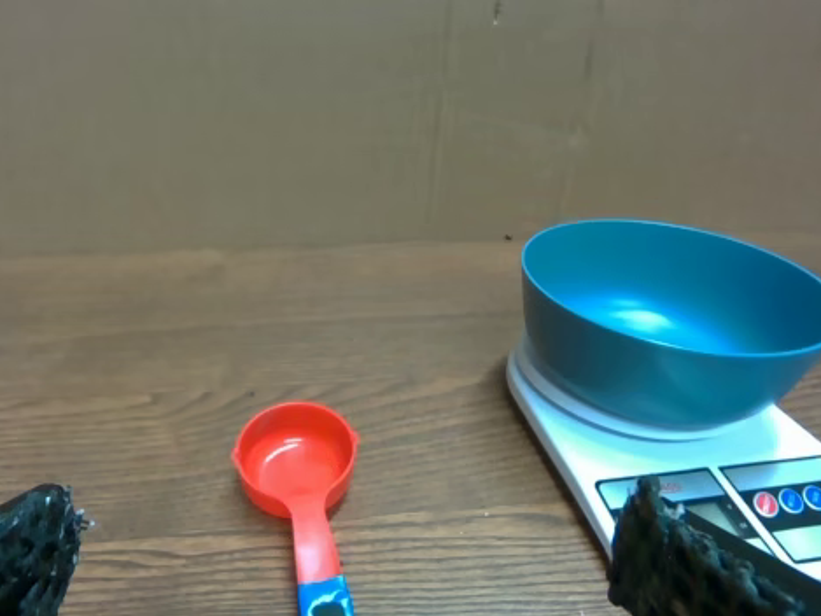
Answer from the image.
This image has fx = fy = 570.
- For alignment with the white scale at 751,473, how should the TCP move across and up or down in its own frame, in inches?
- It's 8.4 in to the right and 5.4 in down.
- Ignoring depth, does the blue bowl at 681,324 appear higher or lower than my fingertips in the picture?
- In the picture, the blue bowl at 681,324 appears higher than the fingertips.
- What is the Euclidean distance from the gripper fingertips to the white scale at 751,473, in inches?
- It's 11.9 in.
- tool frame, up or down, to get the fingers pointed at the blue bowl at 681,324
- To aim directly at the blue bowl at 681,324, the end effector must shift, in its own frame, down.
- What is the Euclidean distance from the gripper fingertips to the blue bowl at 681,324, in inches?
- It's 14.7 in.
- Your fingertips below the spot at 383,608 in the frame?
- No.
